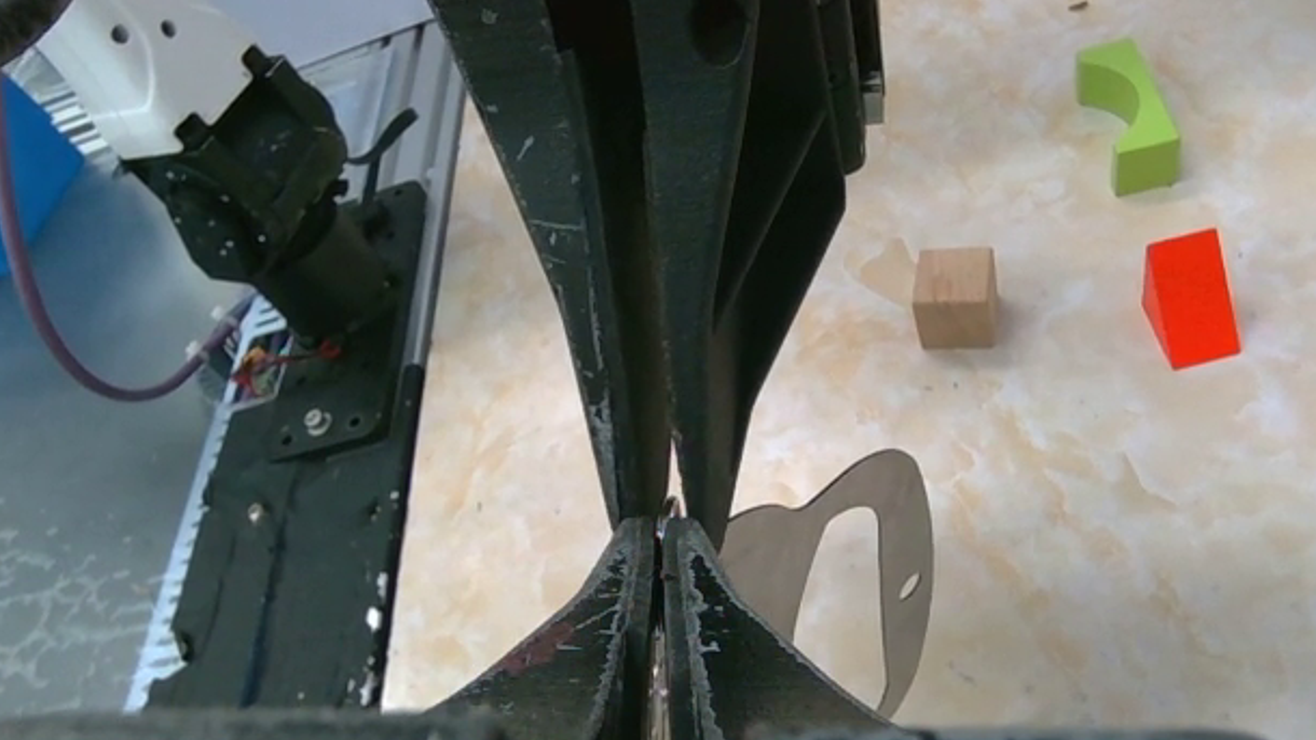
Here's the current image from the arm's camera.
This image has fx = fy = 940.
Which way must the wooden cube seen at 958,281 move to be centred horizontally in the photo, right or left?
Left.
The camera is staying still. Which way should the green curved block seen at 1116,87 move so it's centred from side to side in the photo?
Left.
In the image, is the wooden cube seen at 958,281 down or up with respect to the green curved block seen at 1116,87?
Down.
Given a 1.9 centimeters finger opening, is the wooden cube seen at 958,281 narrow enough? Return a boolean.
False
